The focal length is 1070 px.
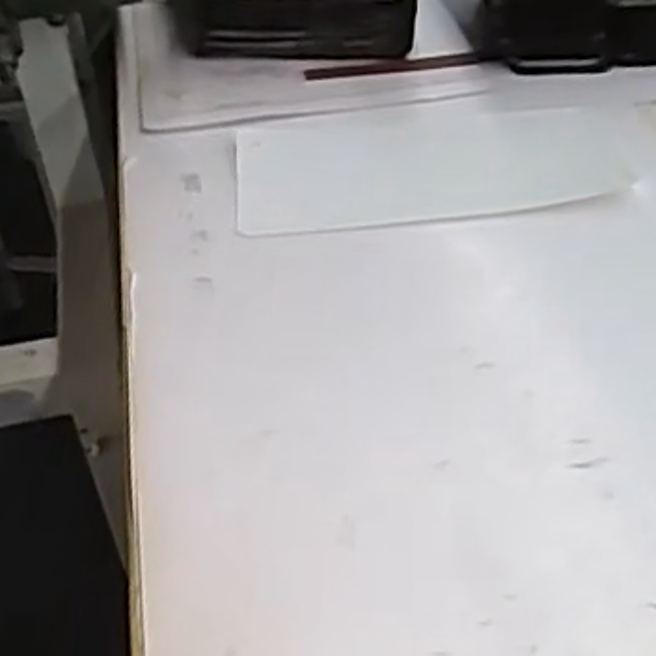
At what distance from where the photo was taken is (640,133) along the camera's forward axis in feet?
2.10

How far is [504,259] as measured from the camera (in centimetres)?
56.5

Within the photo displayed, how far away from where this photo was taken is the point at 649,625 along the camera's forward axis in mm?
395

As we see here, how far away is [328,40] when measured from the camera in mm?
729

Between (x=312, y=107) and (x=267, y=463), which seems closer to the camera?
(x=267, y=463)

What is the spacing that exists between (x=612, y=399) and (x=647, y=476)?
0.151ft

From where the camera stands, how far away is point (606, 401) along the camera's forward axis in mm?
483

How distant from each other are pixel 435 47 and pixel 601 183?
7.61 inches

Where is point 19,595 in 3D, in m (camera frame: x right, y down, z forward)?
(-0.323, 0.281, 1.157)

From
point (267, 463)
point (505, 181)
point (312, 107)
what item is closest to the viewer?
point (267, 463)

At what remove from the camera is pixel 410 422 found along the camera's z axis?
0.48 metres

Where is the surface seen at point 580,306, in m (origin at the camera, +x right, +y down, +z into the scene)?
(0.127, -0.011, 0.530)

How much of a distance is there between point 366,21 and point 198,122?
135 millimetres

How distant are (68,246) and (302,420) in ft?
1.28

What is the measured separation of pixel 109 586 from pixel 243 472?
74.1 cm

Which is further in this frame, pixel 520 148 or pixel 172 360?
pixel 520 148

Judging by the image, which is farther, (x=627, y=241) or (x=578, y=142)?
(x=578, y=142)

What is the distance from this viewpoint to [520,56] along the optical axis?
722 mm

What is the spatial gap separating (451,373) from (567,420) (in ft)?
0.19

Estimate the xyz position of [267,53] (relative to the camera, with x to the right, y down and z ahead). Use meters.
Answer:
(-0.041, -0.189, 0.736)

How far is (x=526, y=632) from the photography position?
398 mm

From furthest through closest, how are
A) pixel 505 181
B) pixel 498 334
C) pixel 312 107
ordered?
pixel 312 107 → pixel 505 181 → pixel 498 334

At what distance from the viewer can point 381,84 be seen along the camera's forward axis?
0.71 m
